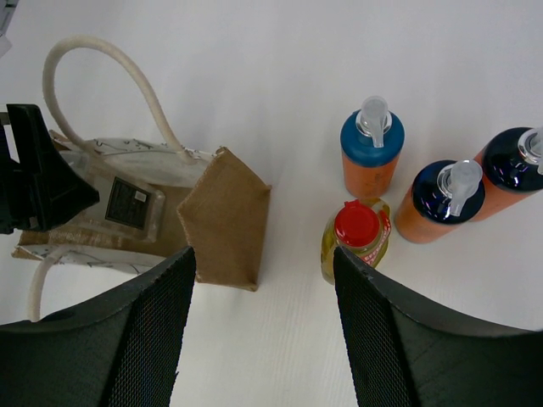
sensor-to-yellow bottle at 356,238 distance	0.21 m
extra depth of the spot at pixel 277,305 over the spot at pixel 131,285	0.31 m
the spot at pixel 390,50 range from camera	0.45 m
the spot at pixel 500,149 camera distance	0.26 m
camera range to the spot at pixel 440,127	0.41 m
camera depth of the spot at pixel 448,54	0.43 m
